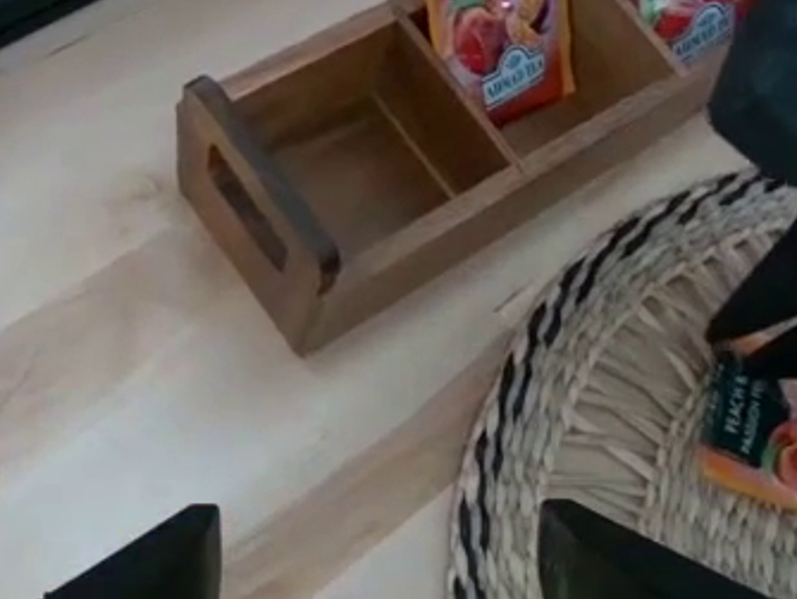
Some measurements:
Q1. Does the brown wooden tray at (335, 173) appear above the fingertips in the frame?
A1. Yes.

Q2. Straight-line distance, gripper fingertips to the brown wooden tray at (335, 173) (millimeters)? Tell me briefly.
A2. From the fingertips, the distance to the brown wooden tray at (335, 173) comes to 198 millimetres.

